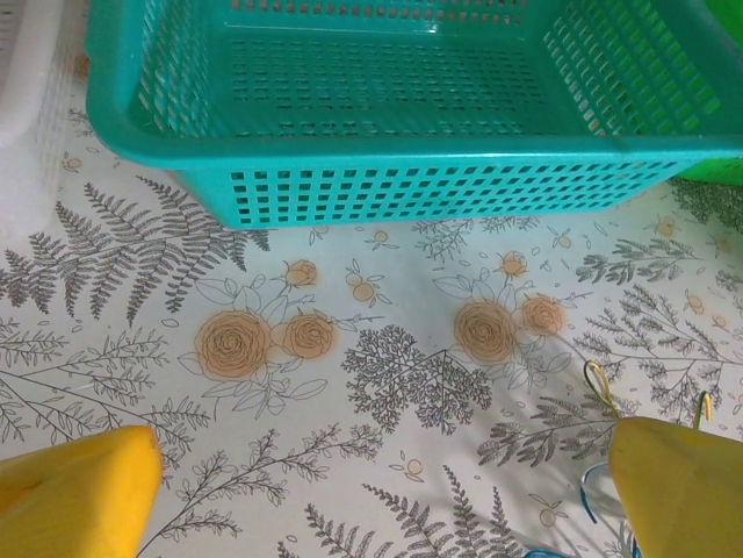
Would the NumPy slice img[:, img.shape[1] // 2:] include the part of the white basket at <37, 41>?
No.
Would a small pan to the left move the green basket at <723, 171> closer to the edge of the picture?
Yes.
